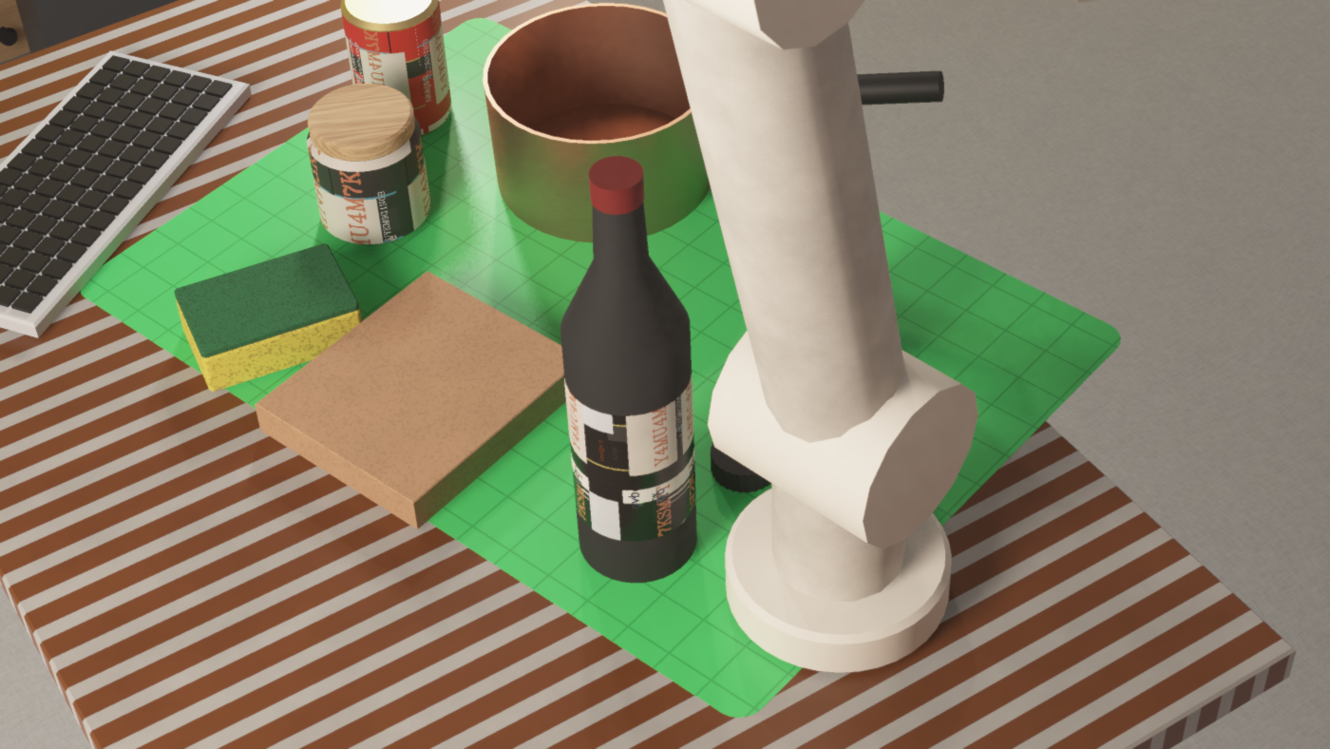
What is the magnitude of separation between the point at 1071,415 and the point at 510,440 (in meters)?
1.368

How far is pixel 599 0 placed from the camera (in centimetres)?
336.8

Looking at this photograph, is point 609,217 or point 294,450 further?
point 294,450

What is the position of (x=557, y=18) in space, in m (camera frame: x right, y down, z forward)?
(-0.082, -0.269, 1.684)

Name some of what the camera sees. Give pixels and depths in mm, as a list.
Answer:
- can (401, 53): 1667 mm
- pot (611, 98): 1743 mm

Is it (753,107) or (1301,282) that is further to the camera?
(1301,282)

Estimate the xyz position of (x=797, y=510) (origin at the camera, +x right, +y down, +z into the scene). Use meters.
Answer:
(0.077, 0.079, 1.296)

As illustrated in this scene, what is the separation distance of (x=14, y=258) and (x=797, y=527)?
65.6 cm

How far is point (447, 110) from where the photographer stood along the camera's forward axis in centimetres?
173.6

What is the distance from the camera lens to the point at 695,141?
161.2cm

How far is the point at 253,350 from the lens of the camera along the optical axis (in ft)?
4.999

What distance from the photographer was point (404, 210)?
1622 millimetres

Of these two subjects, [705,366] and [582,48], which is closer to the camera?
[705,366]

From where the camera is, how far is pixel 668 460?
4.370 ft

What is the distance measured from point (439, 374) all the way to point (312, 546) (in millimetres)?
151

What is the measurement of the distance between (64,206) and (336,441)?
348mm

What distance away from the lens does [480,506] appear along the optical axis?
1.451 metres

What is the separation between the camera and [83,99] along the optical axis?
175.1cm
